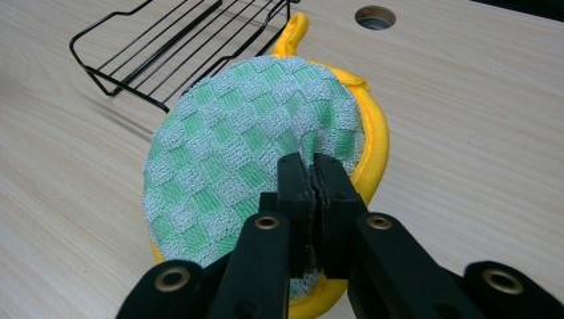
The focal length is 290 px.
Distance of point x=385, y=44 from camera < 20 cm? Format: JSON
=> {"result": false}
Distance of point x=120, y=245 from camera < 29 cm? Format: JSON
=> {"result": true}
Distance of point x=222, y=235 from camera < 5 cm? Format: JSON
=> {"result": false}
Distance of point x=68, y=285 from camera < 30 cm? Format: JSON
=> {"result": true}
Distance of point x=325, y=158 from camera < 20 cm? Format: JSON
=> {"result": true}
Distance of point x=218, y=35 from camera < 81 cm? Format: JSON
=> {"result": true}
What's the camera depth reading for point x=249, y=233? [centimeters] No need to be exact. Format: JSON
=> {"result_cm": 7}
